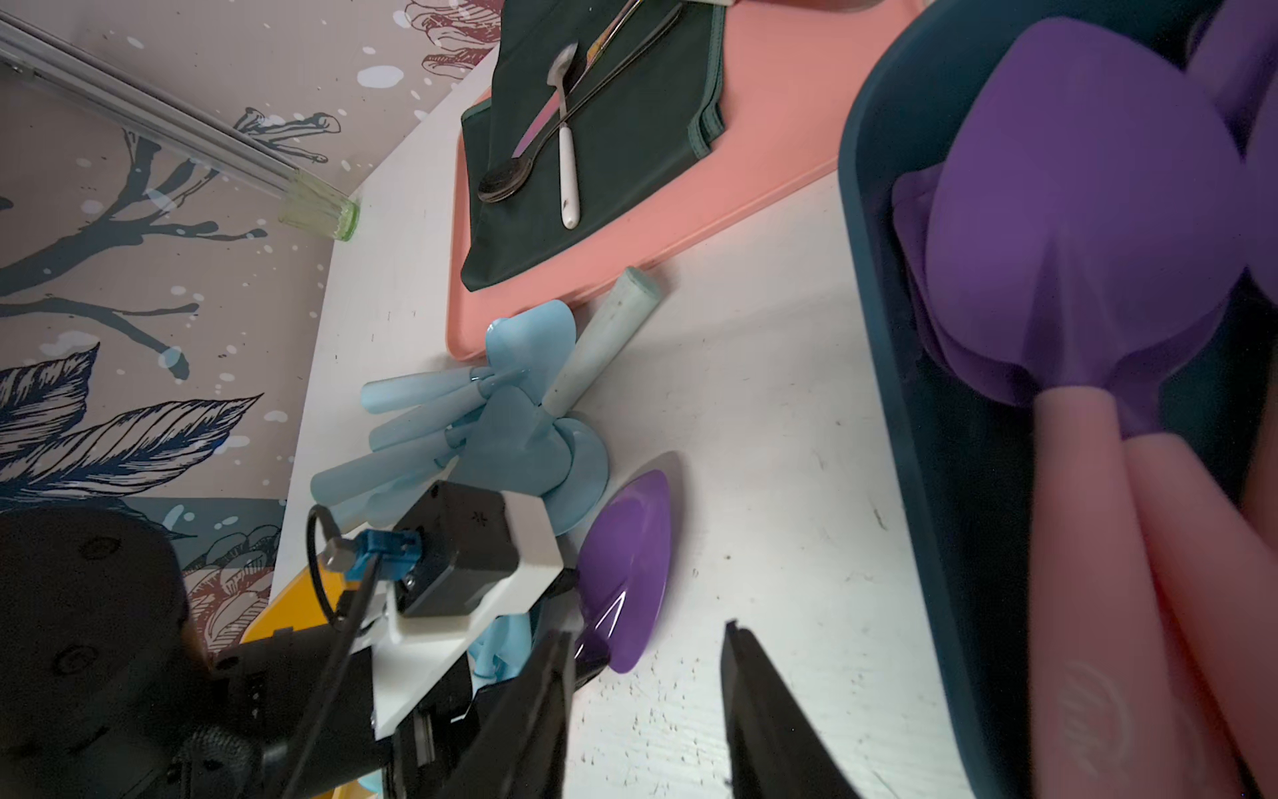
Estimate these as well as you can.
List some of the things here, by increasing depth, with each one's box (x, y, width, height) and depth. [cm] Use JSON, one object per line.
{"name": "dark blue plastic bin", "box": [839, 0, 439, 799], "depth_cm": 15.8}
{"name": "pink tray", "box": [446, 0, 477, 361], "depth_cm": 24.5}
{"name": "light blue utensil", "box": [542, 417, 68, 119], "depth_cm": 28.2}
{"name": "dark green cloth napkin", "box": [462, 0, 264, 291], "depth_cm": 29.6}
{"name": "light blue utensil", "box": [485, 300, 91, 103], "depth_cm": 30.6}
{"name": "small white-handled spoon", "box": [547, 42, 33, 188], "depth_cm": 32.2}
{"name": "light blue utensil", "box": [364, 469, 74, 60], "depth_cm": 32.3}
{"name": "light blue utensil", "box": [311, 425, 163, 83], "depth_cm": 32.6}
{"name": "light blue utensil", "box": [369, 370, 154, 82], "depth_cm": 33.2}
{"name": "light blue utensil", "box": [329, 491, 44, 43], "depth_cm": 33.5}
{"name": "light blue utensil", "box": [361, 366, 133, 47], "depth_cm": 35.2}
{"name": "dark metal spoon", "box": [477, 3, 207, 200], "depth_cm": 38.0}

